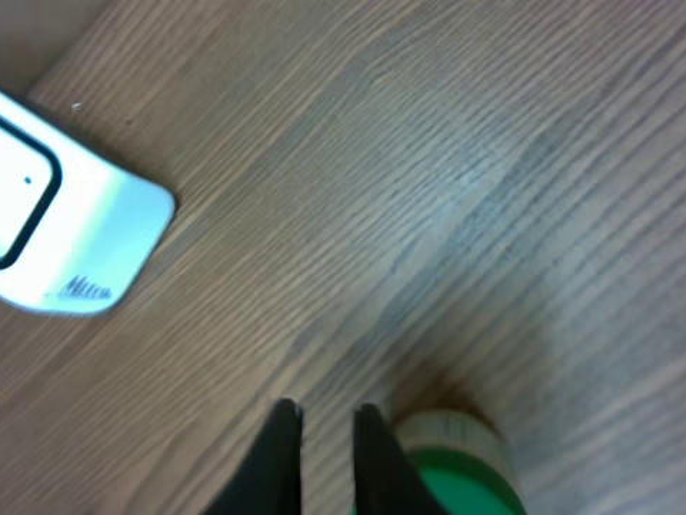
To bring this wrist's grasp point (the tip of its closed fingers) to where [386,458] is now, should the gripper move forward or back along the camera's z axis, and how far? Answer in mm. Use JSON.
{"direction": "back", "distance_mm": 26}

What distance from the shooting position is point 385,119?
0.252 meters

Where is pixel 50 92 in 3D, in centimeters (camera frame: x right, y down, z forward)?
(-20.1, -11.4, 31.6)

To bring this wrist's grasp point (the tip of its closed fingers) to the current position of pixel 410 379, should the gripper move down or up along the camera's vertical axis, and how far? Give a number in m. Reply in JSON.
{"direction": "down", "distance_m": 0.029}

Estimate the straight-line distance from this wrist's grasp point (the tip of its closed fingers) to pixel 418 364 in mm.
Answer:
151

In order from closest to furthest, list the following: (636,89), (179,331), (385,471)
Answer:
(385,471) → (636,89) → (179,331)

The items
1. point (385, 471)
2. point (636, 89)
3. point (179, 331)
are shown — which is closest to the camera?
point (385, 471)

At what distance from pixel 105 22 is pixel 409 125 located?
221 mm

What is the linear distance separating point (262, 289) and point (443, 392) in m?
0.113

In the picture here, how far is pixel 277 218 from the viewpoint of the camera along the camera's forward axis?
0.265 m

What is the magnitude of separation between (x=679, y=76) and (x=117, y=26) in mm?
327

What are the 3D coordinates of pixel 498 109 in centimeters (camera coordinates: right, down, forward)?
(8.0, -7.6, 23.7)

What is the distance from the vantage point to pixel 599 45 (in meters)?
0.227

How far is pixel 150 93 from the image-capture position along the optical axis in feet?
0.963

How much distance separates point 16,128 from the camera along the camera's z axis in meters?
0.225

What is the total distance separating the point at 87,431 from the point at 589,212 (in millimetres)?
315

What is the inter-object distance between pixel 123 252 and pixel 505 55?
9.21 inches

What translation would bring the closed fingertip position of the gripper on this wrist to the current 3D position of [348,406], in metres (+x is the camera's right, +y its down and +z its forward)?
(0.003, 0.045, 0.152)

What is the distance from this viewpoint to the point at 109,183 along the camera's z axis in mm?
233

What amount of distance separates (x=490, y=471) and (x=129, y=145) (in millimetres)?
274

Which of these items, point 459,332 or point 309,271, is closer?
point 459,332

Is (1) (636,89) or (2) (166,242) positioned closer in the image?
(1) (636,89)

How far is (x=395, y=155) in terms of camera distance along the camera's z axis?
0.250 metres

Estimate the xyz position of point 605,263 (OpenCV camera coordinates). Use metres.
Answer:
(0.125, 0.003, 0.220)

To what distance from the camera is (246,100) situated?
0.903ft

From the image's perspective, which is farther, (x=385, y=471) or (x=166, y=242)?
(x=166, y=242)

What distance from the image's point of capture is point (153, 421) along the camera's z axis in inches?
10.92
